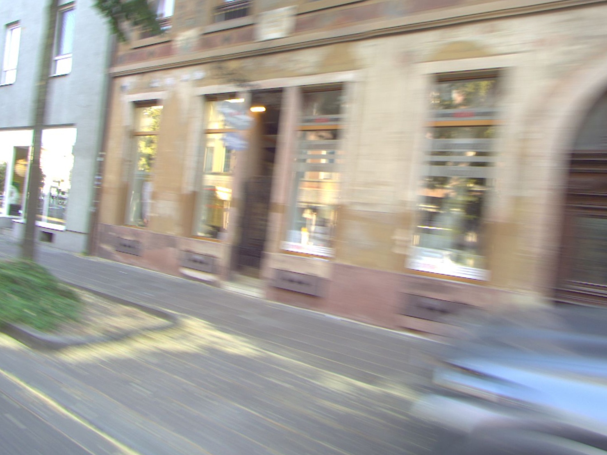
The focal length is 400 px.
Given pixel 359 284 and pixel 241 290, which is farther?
pixel 241 290

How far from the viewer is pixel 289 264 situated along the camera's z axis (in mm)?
7174

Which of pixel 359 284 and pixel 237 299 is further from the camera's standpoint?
pixel 237 299

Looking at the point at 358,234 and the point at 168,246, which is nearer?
the point at 358,234

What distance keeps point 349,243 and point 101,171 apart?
7.35m

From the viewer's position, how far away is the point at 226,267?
315 inches

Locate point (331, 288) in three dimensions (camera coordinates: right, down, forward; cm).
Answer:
(47, 98, 666)

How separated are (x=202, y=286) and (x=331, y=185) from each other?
423 centimetres

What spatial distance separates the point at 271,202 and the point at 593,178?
6.36 m

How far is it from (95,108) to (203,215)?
14.3 ft

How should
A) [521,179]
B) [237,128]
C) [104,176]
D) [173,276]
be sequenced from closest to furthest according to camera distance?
[521,179]
[237,128]
[173,276]
[104,176]

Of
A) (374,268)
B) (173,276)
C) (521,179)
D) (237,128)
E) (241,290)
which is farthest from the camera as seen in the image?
(173,276)

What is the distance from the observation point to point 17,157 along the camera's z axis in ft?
55.8

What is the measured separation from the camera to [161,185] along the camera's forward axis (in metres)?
9.35

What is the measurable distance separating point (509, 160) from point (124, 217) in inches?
345

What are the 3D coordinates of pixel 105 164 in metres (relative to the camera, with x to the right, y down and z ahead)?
(-4.99, -1.52, 10.65)

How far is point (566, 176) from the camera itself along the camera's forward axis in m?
5.14

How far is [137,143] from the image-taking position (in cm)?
1048

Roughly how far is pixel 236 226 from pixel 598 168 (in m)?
6.04

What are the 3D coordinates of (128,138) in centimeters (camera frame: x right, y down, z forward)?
(-425, -207, 1021)

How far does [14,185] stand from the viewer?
16951 millimetres

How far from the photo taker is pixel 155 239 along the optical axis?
30.5 ft

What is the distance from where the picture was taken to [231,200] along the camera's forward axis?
811 cm
